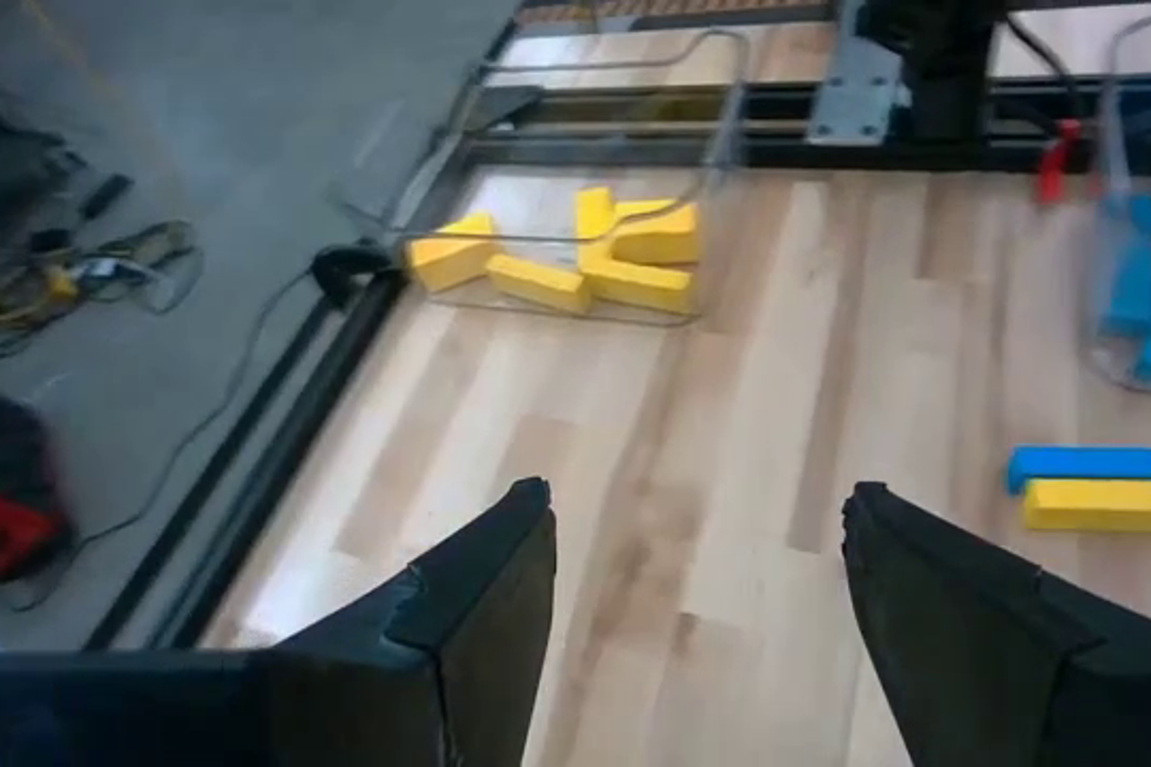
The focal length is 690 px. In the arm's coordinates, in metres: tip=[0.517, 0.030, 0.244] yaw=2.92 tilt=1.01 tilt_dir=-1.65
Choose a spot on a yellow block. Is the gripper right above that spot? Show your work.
Yellow block: at (1071, 503)
Spot straight below the gripper: (788, 762)
Offset right in the image ≈ 0.140 m
Offset up in the image ≈ 0.093 m
Image right, in the arm's axes = (cos(yaw), sin(yaw)) = (cos(2.92), sin(2.92)) = (-0.976, 0.220)
Image up, in the arm's axes = (-sin(yaw), cos(yaw)) = (-0.220, -0.976)
Move = offset right × image right + offset up × image up = 0.140 × (-0.976, 0.220) + 0.093 × (-0.220, -0.976) = (-0.157, -0.060) m
Target = tip + move = (0.517, 0.030) + (-0.157, -0.060) = (0.360, -0.030) m
Distance to move = √((-0.157)² + (-0.060)²) = 0.168 m
Lined up (within 0.02 m)? 0.168 ≥ 0.02, so no
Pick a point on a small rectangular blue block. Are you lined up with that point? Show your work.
Small rectangular blue block: at (1043, 461)
Spot straight below the gripper: (788, 762)
Offset right in the image ≈ 0.135 m
Offset up in the image ≈ 0.115 m
Image right, in the arm's axes = (cos(yaw), sin(yaw)) = (cos(2.92), sin(2.92)) = (-0.976, 0.220)
Image up, in the arm's axes = (-sin(yaw), cos(yaw)) = (-0.220, -0.976)
Move = offset right × image right + offset up × image up = 0.135 × (-0.976, 0.220) + 0.115 × (-0.220, -0.976) = (-0.157, -0.083) m
Target = tip + move = (0.517, 0.030) + (-0.157, -0.083) = (0.360, -0.053) m
Distance to move = √((-0.157)² + (-0.083)²) = 0.178 m
Lined up (within 0.02 m)? 0.178 ≥ 0.02, so no
